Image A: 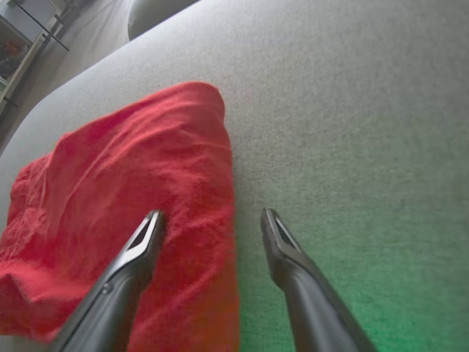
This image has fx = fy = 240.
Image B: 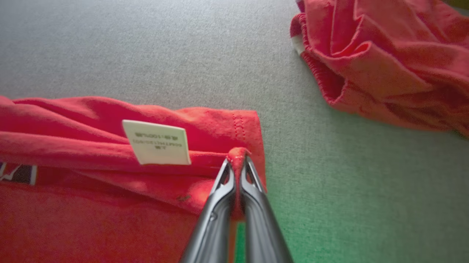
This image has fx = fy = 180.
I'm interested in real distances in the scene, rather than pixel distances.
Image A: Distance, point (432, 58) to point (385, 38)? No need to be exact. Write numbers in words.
twenty-four millimetres

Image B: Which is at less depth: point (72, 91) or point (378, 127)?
point (378, 127)

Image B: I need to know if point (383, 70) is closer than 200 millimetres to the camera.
yep

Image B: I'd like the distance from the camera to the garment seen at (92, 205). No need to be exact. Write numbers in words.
one hundred eight millimetres

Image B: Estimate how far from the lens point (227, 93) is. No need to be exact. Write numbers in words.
one hundred thirty-eight millimetres

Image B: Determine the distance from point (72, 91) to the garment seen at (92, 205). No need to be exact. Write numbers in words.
one hundred eight millimetres

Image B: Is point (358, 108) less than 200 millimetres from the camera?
yep

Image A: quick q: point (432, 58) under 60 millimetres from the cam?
nope

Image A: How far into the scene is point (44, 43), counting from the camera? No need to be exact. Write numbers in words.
two thousand three hundred twenty-five millimetres

